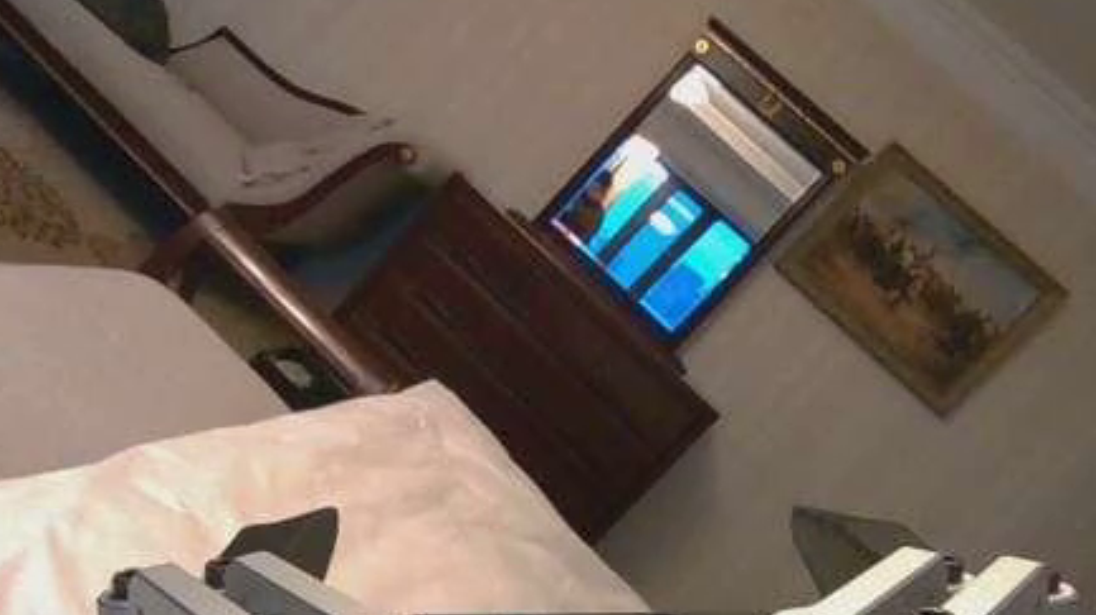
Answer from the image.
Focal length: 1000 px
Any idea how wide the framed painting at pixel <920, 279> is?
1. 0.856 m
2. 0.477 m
1
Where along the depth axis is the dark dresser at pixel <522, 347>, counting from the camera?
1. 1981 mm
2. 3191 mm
2
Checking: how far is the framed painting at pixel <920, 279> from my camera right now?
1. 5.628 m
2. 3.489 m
2
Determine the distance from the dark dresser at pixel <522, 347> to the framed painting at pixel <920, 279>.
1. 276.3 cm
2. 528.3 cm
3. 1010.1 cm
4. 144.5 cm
4
